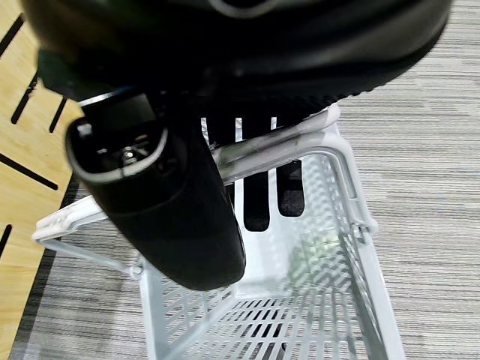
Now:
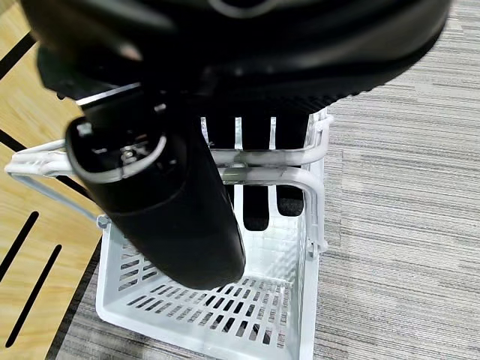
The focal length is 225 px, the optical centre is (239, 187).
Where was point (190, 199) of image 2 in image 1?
on the gripper
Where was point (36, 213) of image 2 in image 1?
out of view
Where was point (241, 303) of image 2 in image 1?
hidden
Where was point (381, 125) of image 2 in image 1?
hidden
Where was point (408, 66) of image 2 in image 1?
on the gripper
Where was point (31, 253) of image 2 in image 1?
out of view
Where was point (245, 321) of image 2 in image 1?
hidden
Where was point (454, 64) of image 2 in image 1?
hidden
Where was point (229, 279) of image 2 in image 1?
on the gripper
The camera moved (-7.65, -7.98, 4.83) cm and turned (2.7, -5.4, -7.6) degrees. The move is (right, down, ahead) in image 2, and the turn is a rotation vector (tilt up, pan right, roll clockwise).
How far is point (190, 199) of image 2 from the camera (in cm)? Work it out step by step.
Match in image 1: it moves with the camera, so can't triangulate
Depth: about 6.4 cm
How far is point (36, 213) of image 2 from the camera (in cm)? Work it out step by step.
Match in image 1: out of view, so can't triangulate
Depth: about 42.2 cm
